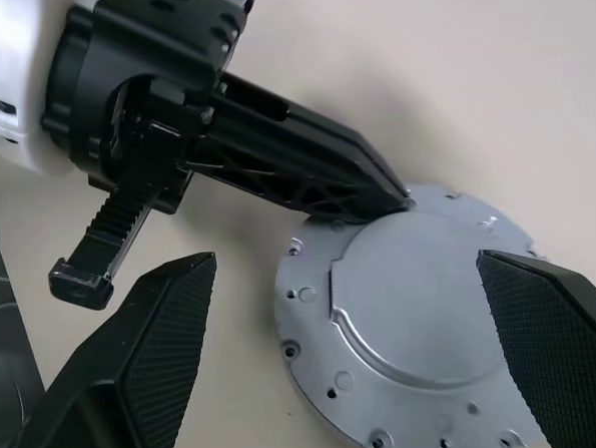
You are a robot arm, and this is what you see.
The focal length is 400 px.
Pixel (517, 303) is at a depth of 8.2 cm.
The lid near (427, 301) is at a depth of 12.2 cm.
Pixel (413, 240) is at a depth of 13.4 cm.
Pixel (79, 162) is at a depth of 10.6 cm.
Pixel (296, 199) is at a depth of 12.3 cm.
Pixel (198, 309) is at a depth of 8.8 cm.
